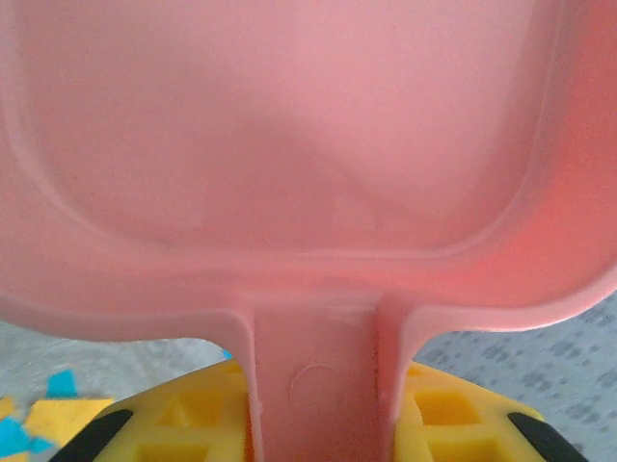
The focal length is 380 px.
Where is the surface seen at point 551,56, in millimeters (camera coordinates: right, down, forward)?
(57, -42, 90)

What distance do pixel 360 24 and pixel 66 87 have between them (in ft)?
0.22

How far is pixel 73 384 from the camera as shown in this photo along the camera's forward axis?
14.94 inches

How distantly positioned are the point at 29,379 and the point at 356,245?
404 millimetres

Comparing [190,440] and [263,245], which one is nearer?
[190,440]

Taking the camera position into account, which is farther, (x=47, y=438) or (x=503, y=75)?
(x=47, y=438)

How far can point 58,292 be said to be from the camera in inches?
2.38

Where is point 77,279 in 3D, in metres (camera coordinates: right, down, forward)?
(-0.042, 0.009, 0.067)

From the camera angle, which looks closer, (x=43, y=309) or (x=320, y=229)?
(x=43, y=309)

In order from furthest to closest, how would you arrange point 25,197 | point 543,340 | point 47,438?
point 543,340, point 47,438, point 25,197

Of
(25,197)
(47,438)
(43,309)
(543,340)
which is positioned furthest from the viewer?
(543,340)

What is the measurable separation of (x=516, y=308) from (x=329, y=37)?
0.223ft

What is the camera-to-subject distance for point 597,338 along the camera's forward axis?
2.262ft

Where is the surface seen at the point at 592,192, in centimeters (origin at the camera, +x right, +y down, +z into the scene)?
(6.1, -0.9, 8.2)

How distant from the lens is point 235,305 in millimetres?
61

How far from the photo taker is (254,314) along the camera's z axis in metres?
0.06

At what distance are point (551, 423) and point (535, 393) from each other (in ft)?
0.18

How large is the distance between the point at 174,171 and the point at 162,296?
1.34 inches

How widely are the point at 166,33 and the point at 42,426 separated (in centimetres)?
41.7

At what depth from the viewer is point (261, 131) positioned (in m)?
0.09

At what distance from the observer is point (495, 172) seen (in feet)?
0.31

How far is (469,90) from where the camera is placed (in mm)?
90

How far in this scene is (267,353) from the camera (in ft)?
0.21
